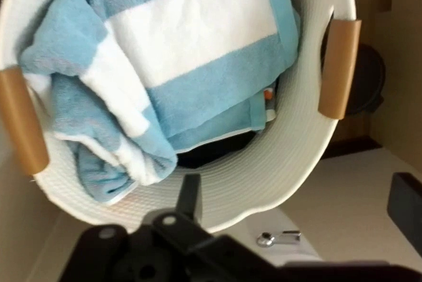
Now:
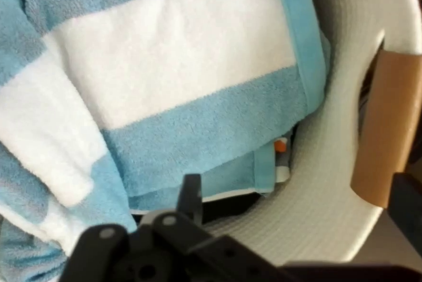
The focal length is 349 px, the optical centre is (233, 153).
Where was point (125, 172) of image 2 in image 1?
[161, 119]
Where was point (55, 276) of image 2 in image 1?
[122, 191]
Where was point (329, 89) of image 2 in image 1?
[301, 49]
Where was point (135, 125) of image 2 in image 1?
[168, 83]
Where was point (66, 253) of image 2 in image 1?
[130, 174]
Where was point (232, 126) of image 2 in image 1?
[235, 79]
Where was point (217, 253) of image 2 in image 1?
on the gripper
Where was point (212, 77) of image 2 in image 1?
[220, 45]
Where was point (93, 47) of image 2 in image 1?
[138, 28]
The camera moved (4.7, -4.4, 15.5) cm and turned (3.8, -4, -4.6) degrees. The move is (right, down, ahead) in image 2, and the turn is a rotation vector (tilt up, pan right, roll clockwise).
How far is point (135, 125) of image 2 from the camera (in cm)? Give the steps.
In image 1: (168, 83)
Lens distortion: small
Corrected for the turn = (168, 83) rotated by (-3.8, 4, 4.6) degrees = (198, 103)
Shift in x = 198 - 135 = 63 px
Pixels from centre = 198 - 233 = -35 px
Depth = (focal length × move right - pixels from centre × move ahead) / shift = (349 × 4.7 - (-35) × 15.5) / 63 = (1640.3 - (-542.5)) / 63 = 2182.8 / 63 = 34.6 cm
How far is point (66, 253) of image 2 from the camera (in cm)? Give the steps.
In image 1: (130, 174)
Lens distortion: small
Corrected for the turn = (130, 174) rotated by (-3.8, 4, 4.6) degrees = (153, 189)
Shift in x = 153 - 66 = 87 px
Pixels from centre = 153 - 233 = -80 px
Depth = (focal length × move right - pixels from centre × move ahead) / shift = (349 × 4.7 - (-80) × 15.5) / 87 = (1640.3 - (-1240)) / 87 = 2880.3 / 87 = 33.1 cm
